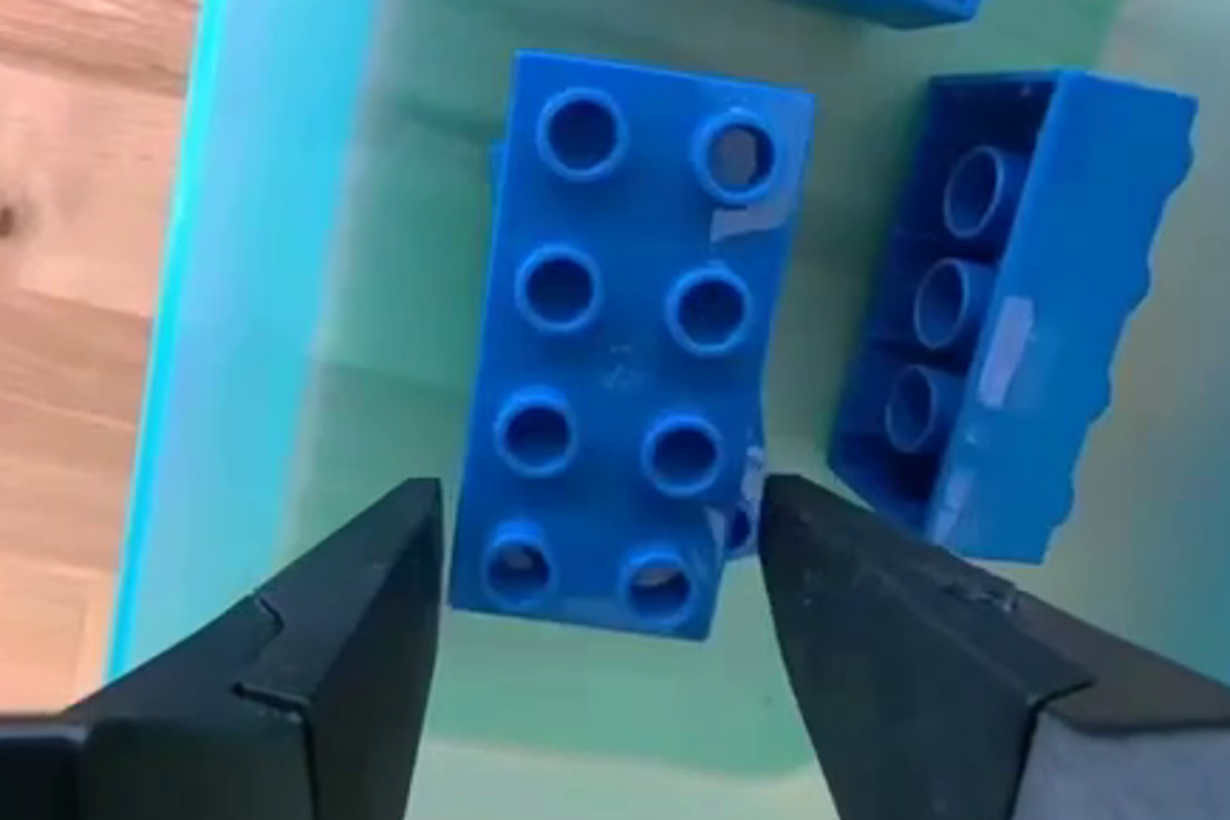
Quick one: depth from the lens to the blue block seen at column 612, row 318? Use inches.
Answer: 3.8 inches
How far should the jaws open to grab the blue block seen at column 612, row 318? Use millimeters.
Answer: 30 millimeters
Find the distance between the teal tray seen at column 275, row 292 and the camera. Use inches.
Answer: 5.4 inches
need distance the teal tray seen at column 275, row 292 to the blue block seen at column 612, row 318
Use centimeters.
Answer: 6.2 centimeters
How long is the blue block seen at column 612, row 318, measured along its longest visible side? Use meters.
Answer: 0.057 meters
